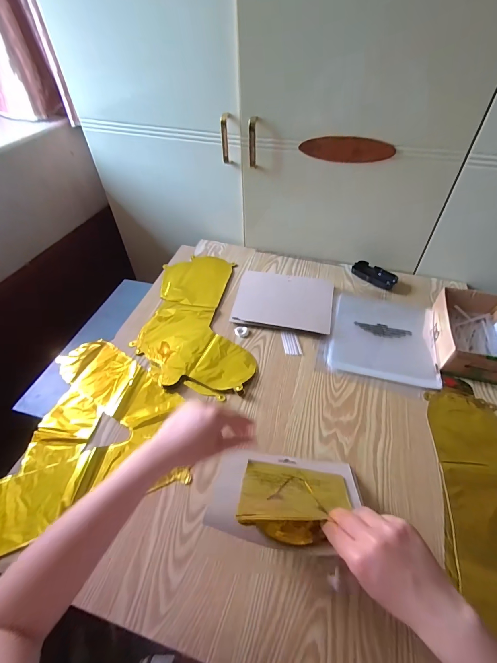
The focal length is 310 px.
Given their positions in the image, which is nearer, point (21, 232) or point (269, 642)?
point (269, 642)

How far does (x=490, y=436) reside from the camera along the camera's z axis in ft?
1.709

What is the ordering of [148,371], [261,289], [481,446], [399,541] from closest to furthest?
[399,541], [481,446], [148,371], [261,289]

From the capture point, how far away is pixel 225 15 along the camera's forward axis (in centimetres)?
66.3

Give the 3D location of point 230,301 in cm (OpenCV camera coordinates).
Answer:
(-4.3, -7.2, 74.9)

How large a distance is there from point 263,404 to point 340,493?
0.639ft

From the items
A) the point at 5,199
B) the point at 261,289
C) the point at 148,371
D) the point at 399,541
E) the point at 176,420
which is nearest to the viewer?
the point at 399,541

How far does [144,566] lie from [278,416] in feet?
0.937

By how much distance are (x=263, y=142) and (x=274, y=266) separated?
0.950ft

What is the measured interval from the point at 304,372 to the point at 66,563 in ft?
1.479

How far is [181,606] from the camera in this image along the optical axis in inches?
15.22

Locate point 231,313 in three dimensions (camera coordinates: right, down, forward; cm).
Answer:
(-4.0, -4.2, 72.0)

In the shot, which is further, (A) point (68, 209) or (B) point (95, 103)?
(A) point (68, 209)

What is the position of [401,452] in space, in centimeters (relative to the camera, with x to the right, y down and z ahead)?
(24.9, 19.7, 51.1)

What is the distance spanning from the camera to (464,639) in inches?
10.01

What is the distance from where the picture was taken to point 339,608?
38.4 centimetres

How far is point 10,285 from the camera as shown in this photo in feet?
3.028

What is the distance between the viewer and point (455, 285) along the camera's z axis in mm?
794

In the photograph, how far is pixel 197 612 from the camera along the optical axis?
385 millimetres

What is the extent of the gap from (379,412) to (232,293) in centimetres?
42.0

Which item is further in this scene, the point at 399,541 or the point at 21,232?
the point at 21,232

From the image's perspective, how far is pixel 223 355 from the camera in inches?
25.28

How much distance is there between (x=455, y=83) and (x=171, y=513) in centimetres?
89.5
